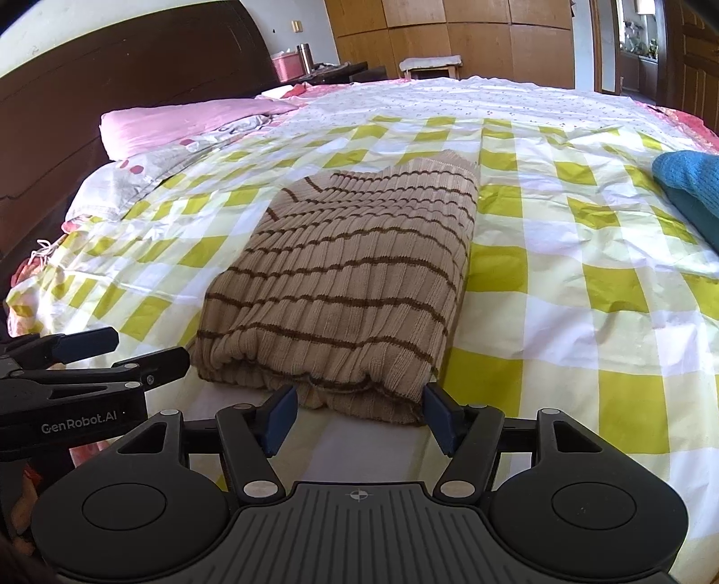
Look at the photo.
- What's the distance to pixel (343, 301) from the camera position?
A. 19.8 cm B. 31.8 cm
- A
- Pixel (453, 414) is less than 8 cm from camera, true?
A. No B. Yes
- A
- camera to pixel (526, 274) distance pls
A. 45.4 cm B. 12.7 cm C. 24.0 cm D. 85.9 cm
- C
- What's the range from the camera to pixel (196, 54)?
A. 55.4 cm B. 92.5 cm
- B
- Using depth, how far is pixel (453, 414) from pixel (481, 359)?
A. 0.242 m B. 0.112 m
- B
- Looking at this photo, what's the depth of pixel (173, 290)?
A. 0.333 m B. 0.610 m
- A
